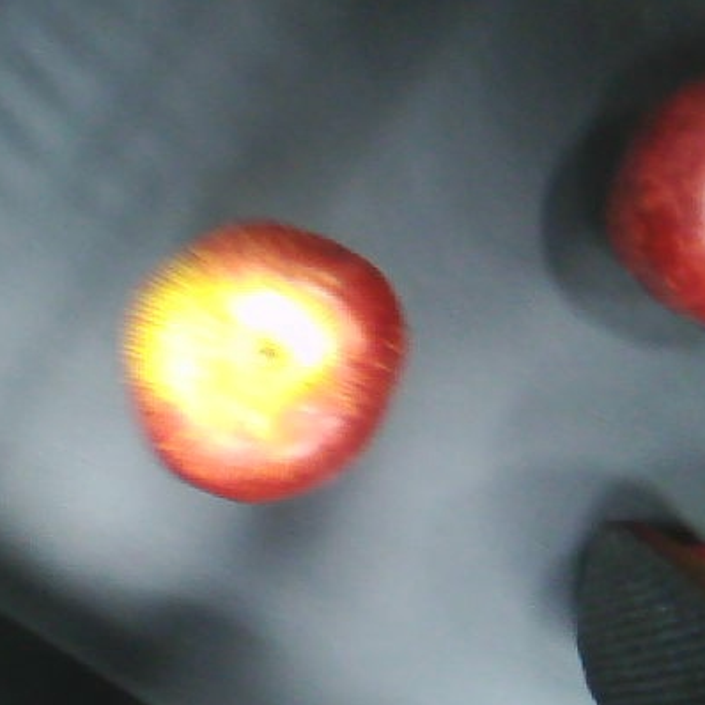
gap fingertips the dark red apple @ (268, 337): 0.101 m
